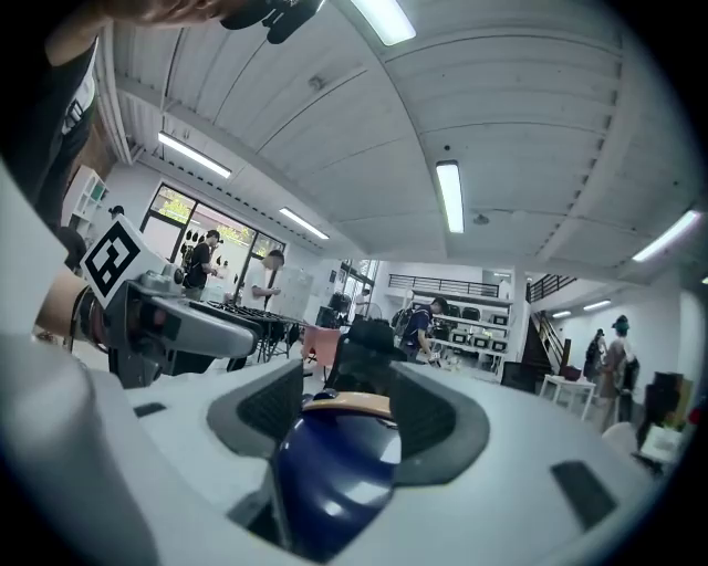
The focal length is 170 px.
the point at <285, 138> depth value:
154 centimeters
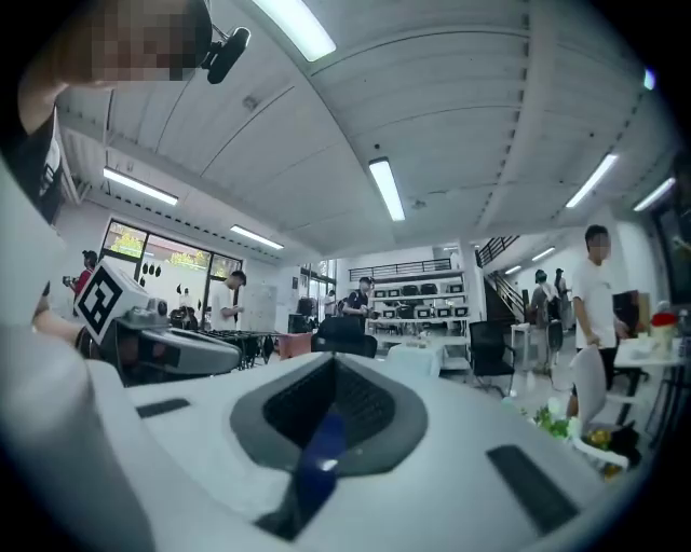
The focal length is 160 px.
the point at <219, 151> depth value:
136 centimeters
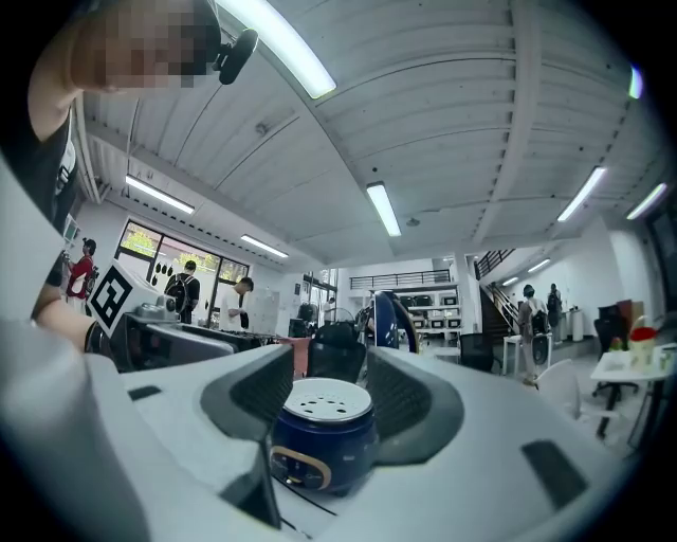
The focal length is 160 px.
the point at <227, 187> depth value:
199 centimeters
